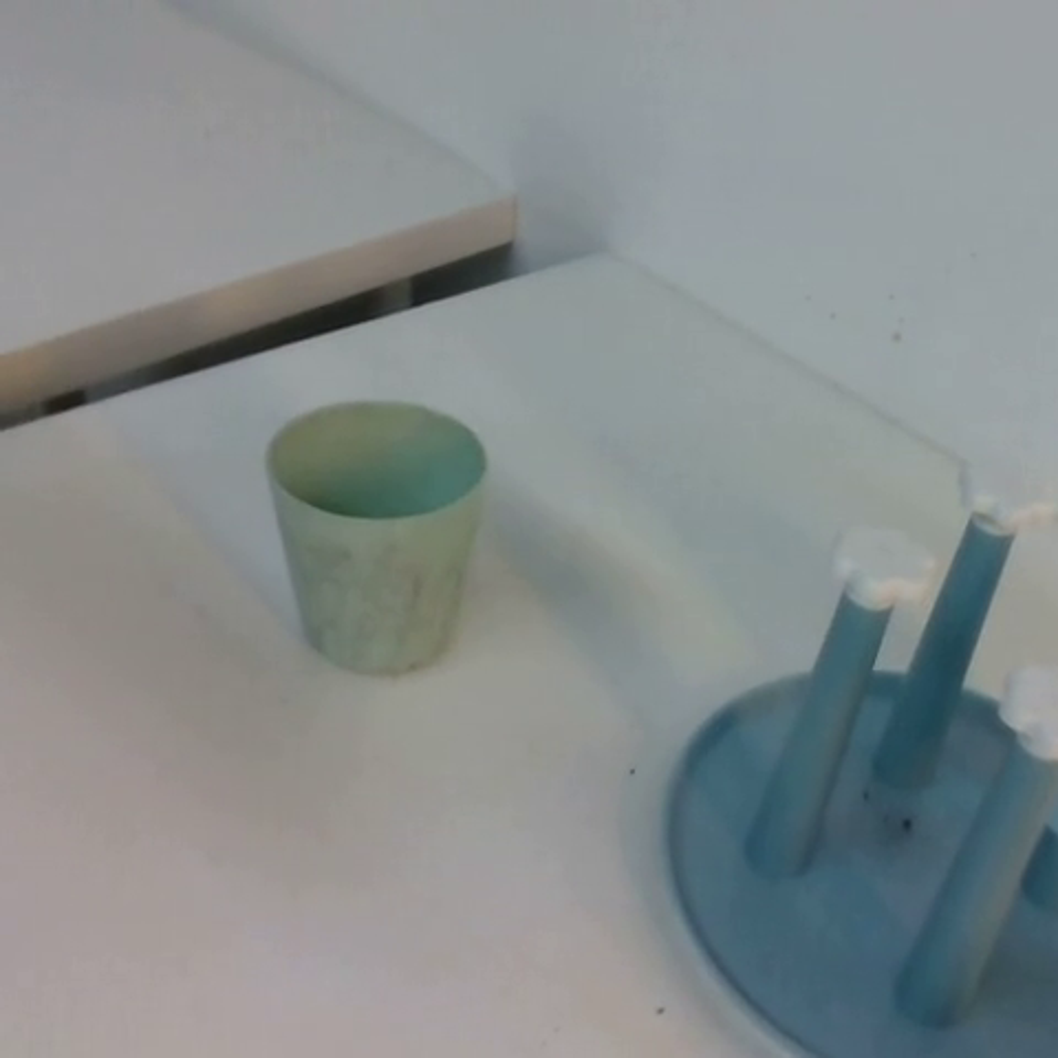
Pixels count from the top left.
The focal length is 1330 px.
### I'm wondering whether the pale green cup is less wide than 0.04 metres.
no

### How far away from the viewer does the pale green cup sit? A rough figure will do.
Estimated at 0.52 metres.

### What's the end-to-end length of the pale green cup? A rough figure will do.
I'd say 0.10 metres.

